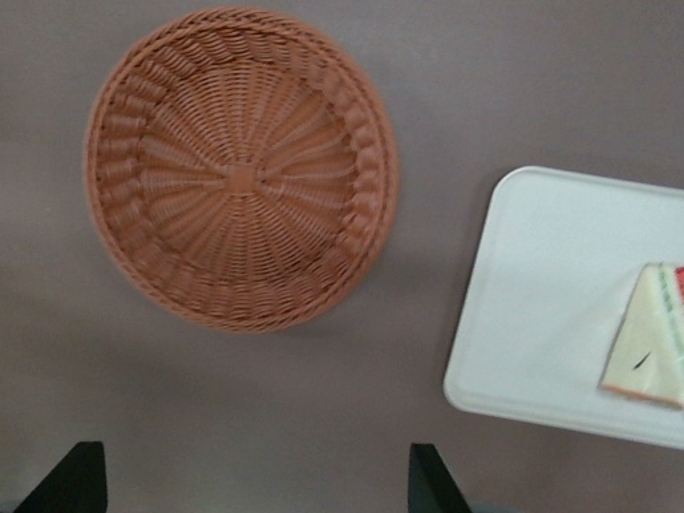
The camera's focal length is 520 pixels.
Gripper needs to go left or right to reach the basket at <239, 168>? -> left
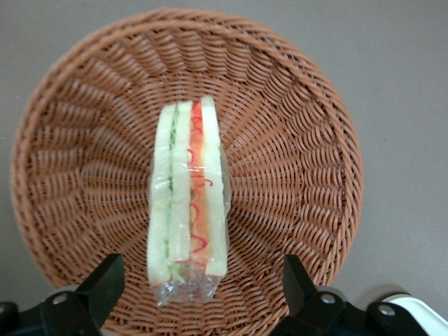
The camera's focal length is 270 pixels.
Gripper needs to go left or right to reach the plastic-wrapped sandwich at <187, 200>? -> left
